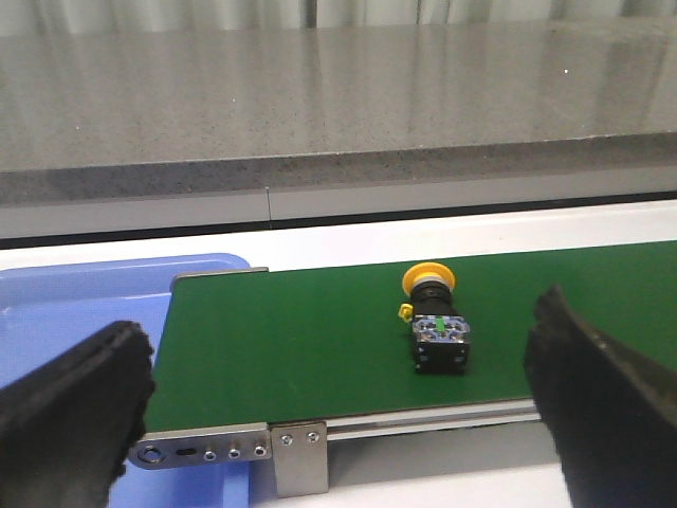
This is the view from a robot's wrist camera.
Q1. Report the distance the belt at pixel (297, 339) lies ahead of the fingertips along the gripper's heading.
A1. Approx. 8.7 inches.

Q2. Report the distance the button at pixel (434, 323) lies ahead of the fingertips along the gripper's heading.
A2. Approx. 7.8 inches.

Q3. Looking down from my wrist, is the button at pixel (434, 323) off to my left? Write 1 for yes and 0 for no.
A3. 0

